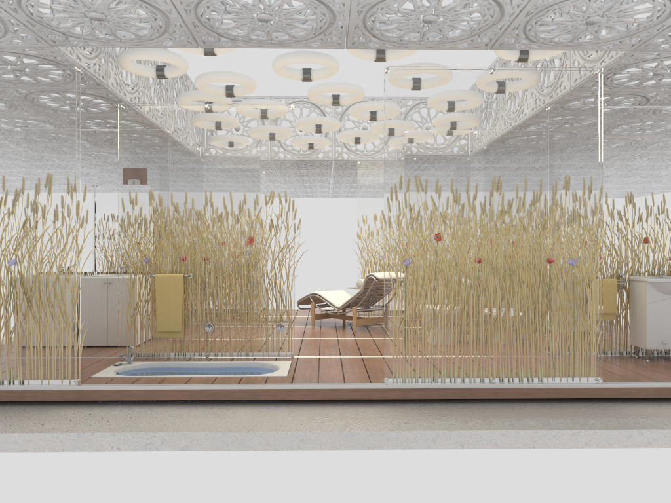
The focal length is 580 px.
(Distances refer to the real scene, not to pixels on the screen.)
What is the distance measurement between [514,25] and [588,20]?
525 mm

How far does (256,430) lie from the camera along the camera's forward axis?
13.4 ft

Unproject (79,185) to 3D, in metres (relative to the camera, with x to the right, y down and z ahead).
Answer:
(-2.10, -0.55, 4.77)

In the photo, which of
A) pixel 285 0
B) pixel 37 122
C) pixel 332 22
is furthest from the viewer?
pixel 37 122

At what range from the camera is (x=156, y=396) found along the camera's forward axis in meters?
4.73

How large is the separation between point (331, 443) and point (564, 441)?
1.65 metres

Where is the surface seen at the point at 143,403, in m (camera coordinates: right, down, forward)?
(-1.59, 1.26, 4.82)

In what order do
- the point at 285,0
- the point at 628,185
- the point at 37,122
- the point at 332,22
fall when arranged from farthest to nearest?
the point at 628,185 → the point at 37,122 → the point at 332,22 → the point at 285,0

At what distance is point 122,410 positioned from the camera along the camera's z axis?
15.1ft

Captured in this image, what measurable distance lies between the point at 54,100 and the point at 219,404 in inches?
111

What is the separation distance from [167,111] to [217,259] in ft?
5.26

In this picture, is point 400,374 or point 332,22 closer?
point 332,22

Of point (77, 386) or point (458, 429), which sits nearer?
point (458, 429)

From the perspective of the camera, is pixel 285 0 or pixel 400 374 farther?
pixel 400 374

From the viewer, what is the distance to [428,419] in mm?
4354

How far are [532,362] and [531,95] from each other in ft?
7.18

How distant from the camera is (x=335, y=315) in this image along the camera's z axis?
8.62 m

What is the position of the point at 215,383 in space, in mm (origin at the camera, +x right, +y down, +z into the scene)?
(-990, 1093, 4810)

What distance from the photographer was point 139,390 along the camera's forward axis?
15.5ft

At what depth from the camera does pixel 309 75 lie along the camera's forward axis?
640 cm

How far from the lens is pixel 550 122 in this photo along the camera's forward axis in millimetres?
4777

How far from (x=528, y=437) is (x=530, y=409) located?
1.85 ft

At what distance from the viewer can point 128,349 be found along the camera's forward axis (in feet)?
18.4
